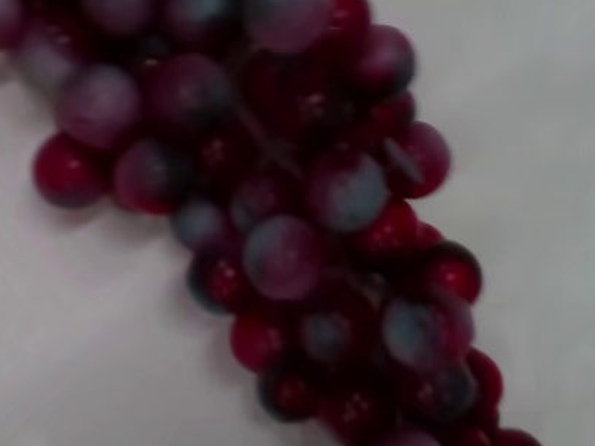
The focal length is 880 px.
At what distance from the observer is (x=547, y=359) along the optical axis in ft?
0.799

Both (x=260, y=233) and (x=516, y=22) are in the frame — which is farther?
(x=516, y=22)

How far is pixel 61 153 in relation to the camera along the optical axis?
0.196m

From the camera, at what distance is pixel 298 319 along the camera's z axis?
0.647 feet

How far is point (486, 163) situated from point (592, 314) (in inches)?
2.01

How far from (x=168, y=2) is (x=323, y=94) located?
39 millimetres

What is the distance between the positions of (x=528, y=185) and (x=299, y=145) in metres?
0.079

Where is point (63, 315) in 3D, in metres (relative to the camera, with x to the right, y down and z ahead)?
(-0.058, 0.023, 0.217)

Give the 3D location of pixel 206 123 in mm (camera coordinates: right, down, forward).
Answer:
(-20, -22, 191)

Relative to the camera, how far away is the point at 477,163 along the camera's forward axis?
24.5 centimetres

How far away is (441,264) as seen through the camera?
19.9 centimetres

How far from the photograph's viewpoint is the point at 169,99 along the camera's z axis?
7.40 inches

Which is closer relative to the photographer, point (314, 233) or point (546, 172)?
point (314, 233)

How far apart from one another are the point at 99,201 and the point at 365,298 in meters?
0.073

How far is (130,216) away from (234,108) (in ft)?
0.139

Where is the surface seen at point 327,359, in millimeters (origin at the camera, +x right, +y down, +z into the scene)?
(7, 30, 195)

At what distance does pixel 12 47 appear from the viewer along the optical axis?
19.9 centimetres

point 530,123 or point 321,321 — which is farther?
point 530,123

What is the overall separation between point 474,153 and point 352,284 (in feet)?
0.221

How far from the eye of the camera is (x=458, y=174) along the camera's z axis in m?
0.243

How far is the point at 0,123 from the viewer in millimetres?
218
